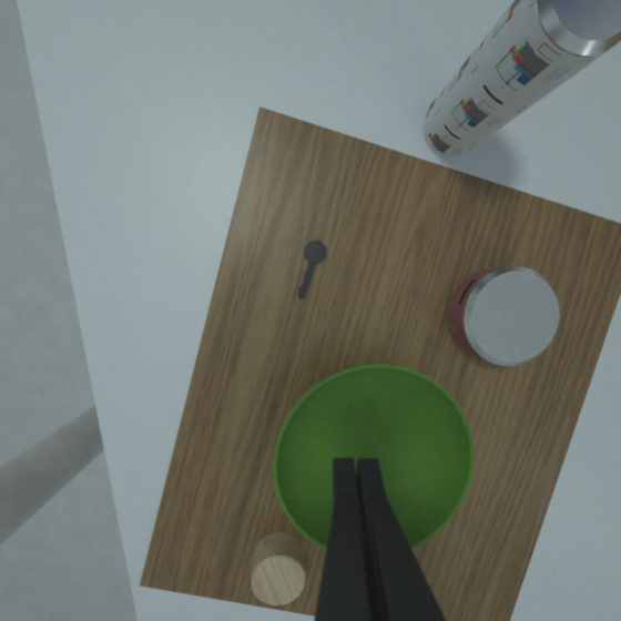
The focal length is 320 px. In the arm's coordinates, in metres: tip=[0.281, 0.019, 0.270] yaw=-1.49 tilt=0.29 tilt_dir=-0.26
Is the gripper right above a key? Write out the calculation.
Key: pixel (313, 260)
Where the gripper would land: (309, 346)
Gap right in the picture ~ 0.004 m
Gap up in the picture ~ 0.078 m
Picture right, in the arm's axes = (cos(yaw), sin(yaw)) = (cos(-1.49), sin(-1.49)) = (0.081, -0.997)
Picture up, in the arm's axes = (-sin(yaw), cos(yaw)) = (0.997, 0.081)
Move = gap right * picture right + gap up * picture up = 0.004 * (0.081, -0.997) + 0.078 * (0.997, 0.081) = (0.078, 0.002) m
New position = tip + move = (0.281, 0.019) + (0.078, 0.002) = (0.359, 0.021) m
Distance to move = sqrt(0.078**2 + 0.002**2) = 0.078 m
Lined up (within 0.02 m)? 0.078 >= 0.02, so no
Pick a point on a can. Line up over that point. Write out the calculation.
Can: pixel (504, 315)
Where the gripper would land: (309, 346)
Gap right in the picture ~ 0.160 m
Gap up in the picture ~ 0.029 m
Picture right, in the arm's axes = (cos(yaw), sin(yaw)) = (cos(-1.49), sin(-1.49)) = (0.081, -0.997)
Picture up, in the arm's axes = (-sin(yaw), cos(yaw)) = (0.997, 0.081)
Move = gap right * picture right + gap up * picture up = 0.160 * (0.081, -0.997) + 0.029 * (0.997, 0.081) = (0.042, -0.157) m
New position = tip + move = (0.281, 0.019) + (0.042, -0.157) = (0.323, -0.138) m
Distance to move = sqrt(0.042**2 + (-0.157)**2) = 0.163 m
Already lined up (within 0.02 m)? 0.163 >= 0.02, so no
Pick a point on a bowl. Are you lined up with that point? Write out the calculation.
Bowl: pixel (384, 429)
Where the gripper would land: (309, 346)
Gap right in the picture ~ 0.069 m
Gap up in the picture ~ -0.080 m
Picture right, in the arm's axes = (cos(yaw), sin(yaw)) = (cos(-1.49), sin(-1.49)) = (0.081, -0.997)
Picture up, in the arm's axes = (-sin(yaw), cos(yaw)) = (0.997, 0.081)
Move = gap right * picture right + gap up * picture up = 0.069 * (0.081, -0.997) + (-0.080) * (0.997, 0.081) = (-0.074, -0.075) m
New position = tip + move = (0.281, 0.019) + (-0.074, -0.075) = (0.207, -0.056) m
Distance to move = sqrt((-0.074)**2 + (-0.075)**2) = 0.105 m
Lined up (within 0.02 m)? 0.105 >= 0.02, so no
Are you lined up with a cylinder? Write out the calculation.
Cylinder: pixel (278, 569)
Where the gripper would land: (309, 346)
Gap right in the picture ~ -0.031 m
Gap up in the picture ~ -0.189 m
Picture right, in the arm's axes = (cos(yaw), sin(yaw)) = (cos(-1.49), sin(-1.49)) = (0.081, -0.997)
Picture up, in the arm's axes = (-sin(yaw), cos(yaw)) = (0.997, 0.081)
Move = gap right * picture right + gap up * picture up = -0.031 * (0.081, -0.997) + (-0.189) * (0.997, 0.081) = (-0.191, 0.016) m
New position = tip + move = (0.281, 0.019) + (-0.191, 0.016) = (0.090, 0.035) m
Distance to move = sqrt((-0.191)**2 + 0.016**2) = 0.192 m
Lined up (within 0.02 m)? 0.192 >= 0.02, so no
